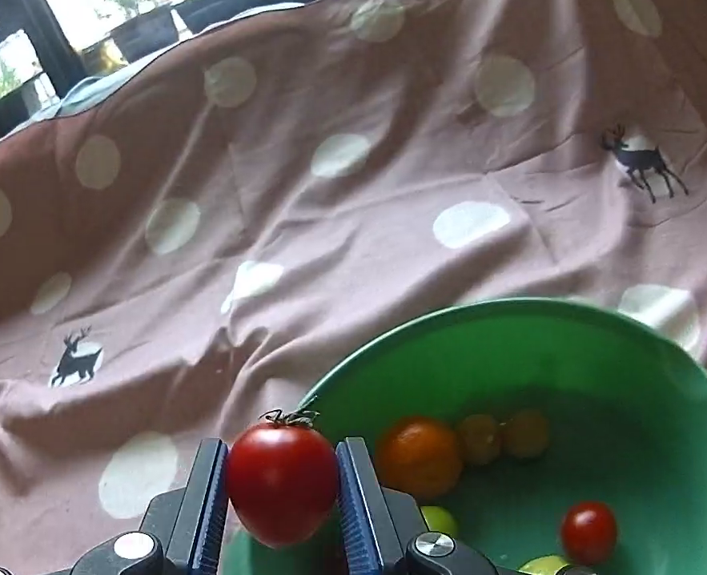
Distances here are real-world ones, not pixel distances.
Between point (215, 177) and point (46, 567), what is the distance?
424 mm

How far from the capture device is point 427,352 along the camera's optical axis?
0.793ft

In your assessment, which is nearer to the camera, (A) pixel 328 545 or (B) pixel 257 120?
(A) pixel 328 545

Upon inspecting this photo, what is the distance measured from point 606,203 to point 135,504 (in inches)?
17.34

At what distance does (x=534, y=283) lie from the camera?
1.102 feet

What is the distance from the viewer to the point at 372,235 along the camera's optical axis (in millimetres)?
437

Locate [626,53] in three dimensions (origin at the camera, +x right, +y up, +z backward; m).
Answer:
(0.288, 0.242, -0.413)

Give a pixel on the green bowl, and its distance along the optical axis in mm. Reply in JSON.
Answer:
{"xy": [686, 353], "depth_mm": 174}

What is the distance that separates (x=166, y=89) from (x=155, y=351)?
34.8cm

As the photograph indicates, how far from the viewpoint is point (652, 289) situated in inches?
12.12

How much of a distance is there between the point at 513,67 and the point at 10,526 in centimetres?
63.4

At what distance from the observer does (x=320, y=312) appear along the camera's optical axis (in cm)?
36.3

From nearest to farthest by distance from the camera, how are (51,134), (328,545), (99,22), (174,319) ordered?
(328,545) < (174,319) < (51,134) < (99,22)

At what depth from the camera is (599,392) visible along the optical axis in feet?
0.744

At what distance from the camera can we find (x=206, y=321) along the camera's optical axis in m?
0.401

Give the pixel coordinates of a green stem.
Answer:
[291, 418]

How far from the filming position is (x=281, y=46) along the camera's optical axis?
1.823 ft

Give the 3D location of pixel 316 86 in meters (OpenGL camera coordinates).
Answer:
(-0.037, 0.235, -0.543)
